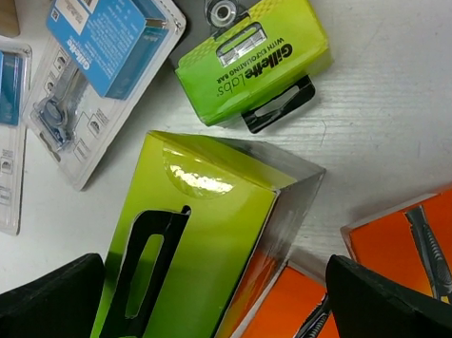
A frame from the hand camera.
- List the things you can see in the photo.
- There are two green boxes, one of them labelled Gillette Labs, orange boxes, blue items in clear blister packs, and two black gripper fingers on a pale surface.
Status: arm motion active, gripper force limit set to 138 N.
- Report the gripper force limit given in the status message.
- The gripper force limit is 138 N.
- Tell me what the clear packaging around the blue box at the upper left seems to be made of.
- Clear plastic
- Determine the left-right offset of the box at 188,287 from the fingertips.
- I'd say 0.7 cm left.
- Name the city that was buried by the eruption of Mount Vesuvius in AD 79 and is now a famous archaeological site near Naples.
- The city was Pompeii.
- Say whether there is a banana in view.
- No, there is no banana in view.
